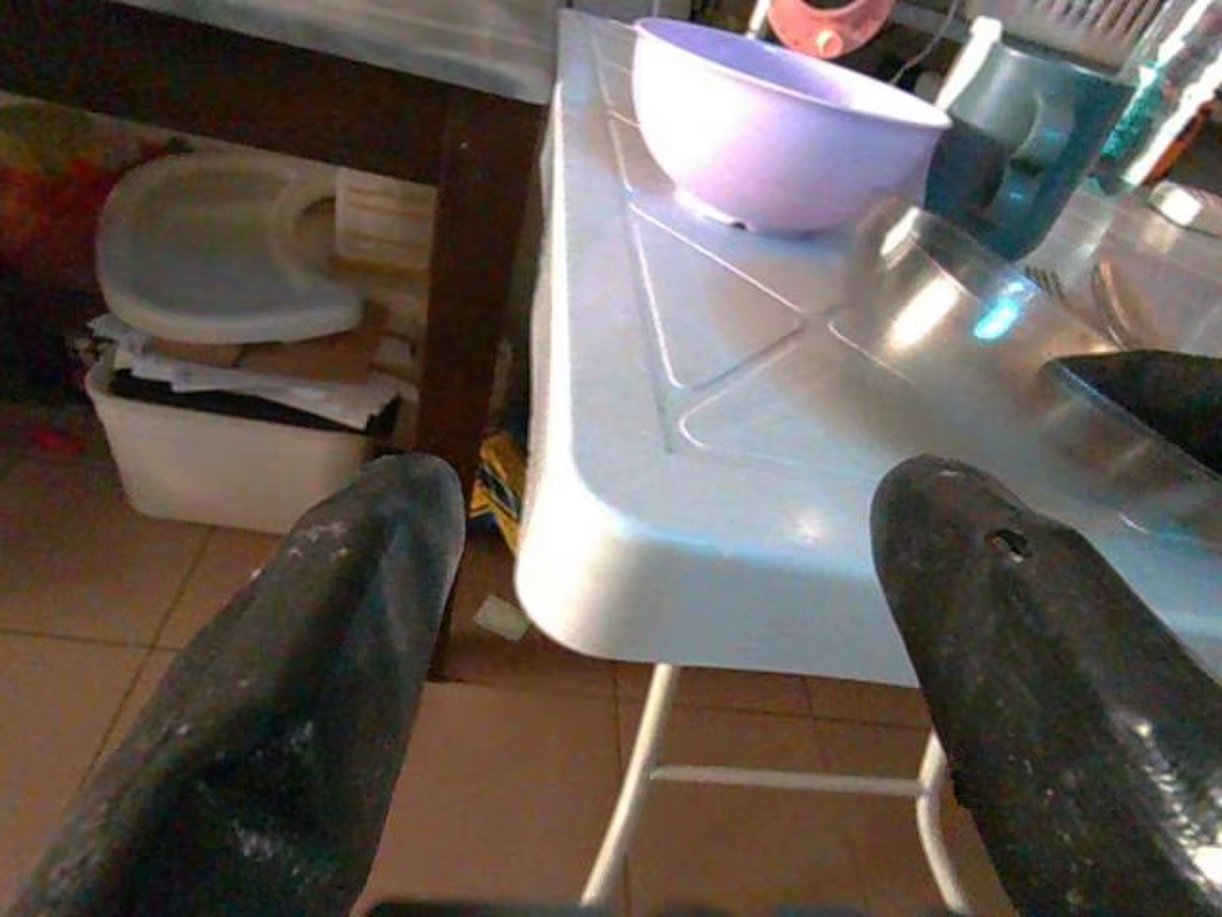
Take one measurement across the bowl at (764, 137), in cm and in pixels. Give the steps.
Real size: about 13.1 cm
Edges: (633, 97), (923, 187)
Size in the image = sqrt((923 - 633)^2 + (187 - 97)^2) = 304 px
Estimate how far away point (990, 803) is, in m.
0.072
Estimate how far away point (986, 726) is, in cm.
7.3
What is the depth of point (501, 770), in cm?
84.3
